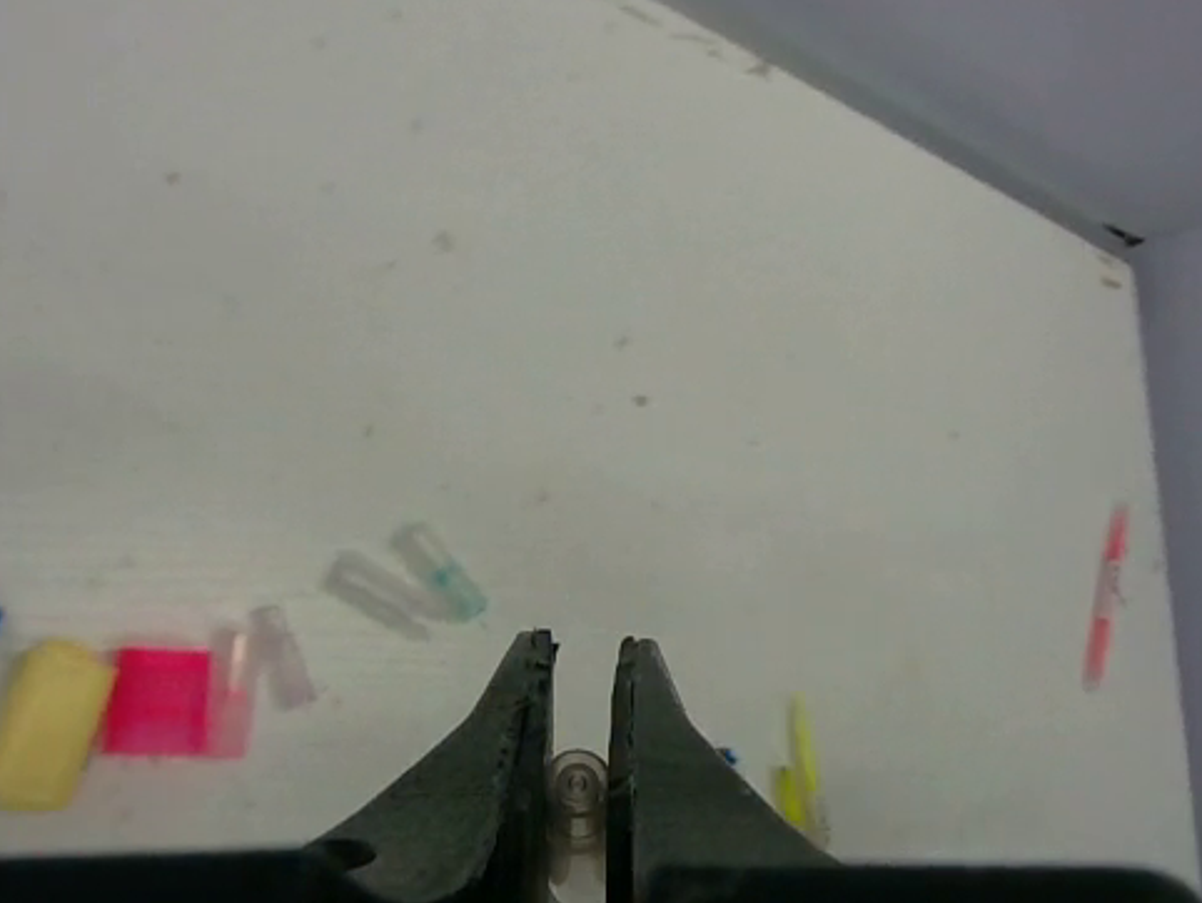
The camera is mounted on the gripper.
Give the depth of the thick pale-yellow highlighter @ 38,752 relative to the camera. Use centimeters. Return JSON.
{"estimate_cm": 25.1}

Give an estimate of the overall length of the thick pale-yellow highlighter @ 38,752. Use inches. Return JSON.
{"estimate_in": 1.7}

